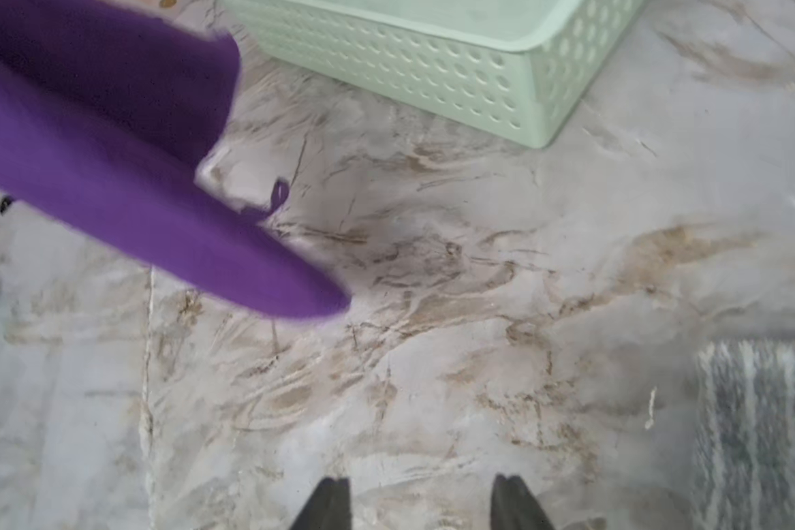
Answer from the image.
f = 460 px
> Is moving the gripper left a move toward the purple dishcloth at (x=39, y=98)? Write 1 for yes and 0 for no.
1
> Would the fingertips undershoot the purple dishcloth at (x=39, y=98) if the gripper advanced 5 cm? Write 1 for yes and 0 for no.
1
